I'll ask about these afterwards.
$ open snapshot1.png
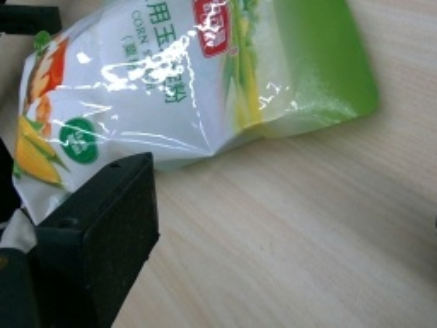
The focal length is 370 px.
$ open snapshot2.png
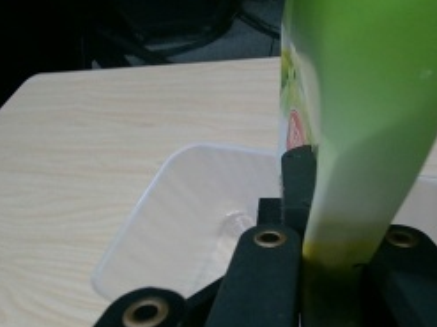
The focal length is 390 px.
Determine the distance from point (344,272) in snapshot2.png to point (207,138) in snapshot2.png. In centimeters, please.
37.7 cm.
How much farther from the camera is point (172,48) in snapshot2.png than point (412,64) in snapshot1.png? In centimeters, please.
165.8 cm.
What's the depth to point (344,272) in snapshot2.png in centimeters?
7.0 cm.
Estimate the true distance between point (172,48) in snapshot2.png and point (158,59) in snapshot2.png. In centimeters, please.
9.2 cm.
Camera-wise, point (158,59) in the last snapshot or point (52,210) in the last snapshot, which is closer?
Point (52,210) in the last snapshot.
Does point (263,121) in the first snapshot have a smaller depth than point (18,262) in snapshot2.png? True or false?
True.
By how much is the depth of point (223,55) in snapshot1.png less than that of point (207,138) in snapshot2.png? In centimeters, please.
26.6 cm.
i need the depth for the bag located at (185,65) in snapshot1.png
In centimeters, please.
18.5 cm.
